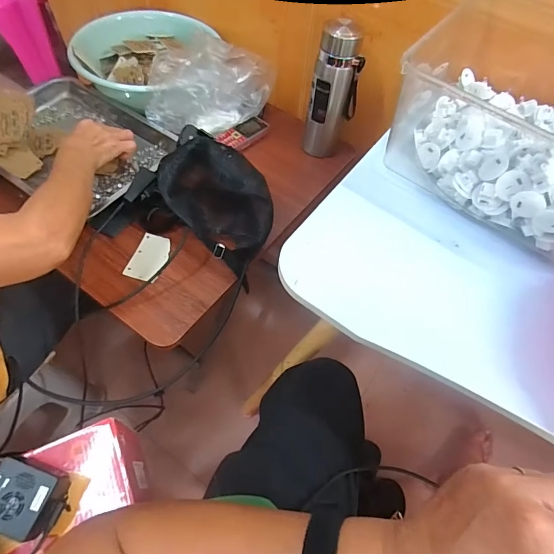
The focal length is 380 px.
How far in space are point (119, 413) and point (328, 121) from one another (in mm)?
818

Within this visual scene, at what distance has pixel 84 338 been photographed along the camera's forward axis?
1049mm

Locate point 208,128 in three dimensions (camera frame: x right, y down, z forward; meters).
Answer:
(-0.138, -0.300, 0.774)

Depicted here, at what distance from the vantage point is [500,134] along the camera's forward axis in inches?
18.22

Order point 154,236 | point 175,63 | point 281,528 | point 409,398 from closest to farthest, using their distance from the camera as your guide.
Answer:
point 281,528 → point 154,236 → point 175,63 → point 409,398

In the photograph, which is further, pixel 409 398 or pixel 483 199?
pixel 409 398

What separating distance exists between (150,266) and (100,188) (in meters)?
0.192

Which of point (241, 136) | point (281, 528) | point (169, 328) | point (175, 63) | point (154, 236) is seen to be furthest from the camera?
point (241, 136)

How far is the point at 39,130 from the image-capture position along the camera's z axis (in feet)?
2.412

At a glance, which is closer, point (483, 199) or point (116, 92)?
point (483, 199)

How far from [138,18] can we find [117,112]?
19.7cm

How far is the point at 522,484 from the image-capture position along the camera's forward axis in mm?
209

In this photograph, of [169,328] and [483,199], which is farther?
[169,328]

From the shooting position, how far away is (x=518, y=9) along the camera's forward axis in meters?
0.521

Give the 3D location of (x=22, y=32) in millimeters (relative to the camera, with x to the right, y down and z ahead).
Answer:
(-912, -878, 1375)

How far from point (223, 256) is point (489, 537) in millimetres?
470

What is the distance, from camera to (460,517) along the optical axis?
210 millimetres

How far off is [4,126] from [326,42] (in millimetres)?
569

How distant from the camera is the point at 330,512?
0.250 metres

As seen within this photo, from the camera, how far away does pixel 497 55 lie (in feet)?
1.872

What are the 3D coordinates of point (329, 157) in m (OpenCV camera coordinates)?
(0.109, -0.246, 0.787)

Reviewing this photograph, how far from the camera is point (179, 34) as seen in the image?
84.0 cm

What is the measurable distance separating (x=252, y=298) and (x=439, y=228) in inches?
25.79
